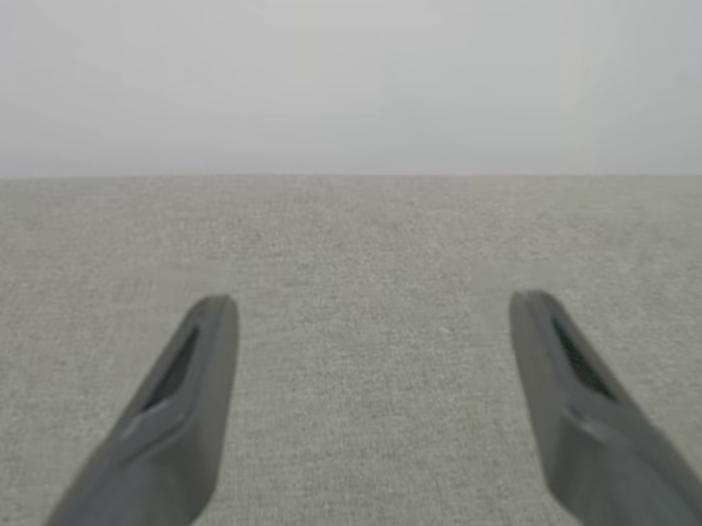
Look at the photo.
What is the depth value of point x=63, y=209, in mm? About 378 millimeters.
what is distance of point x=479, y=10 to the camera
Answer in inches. Estimated at 21.5 inches.
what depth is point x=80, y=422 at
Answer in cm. 24.9 centimeters.
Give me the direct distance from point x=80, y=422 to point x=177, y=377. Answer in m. Estimated: 0.178 meters.
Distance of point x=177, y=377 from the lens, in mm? 91 millimeters from the camera.
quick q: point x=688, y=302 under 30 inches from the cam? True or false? true
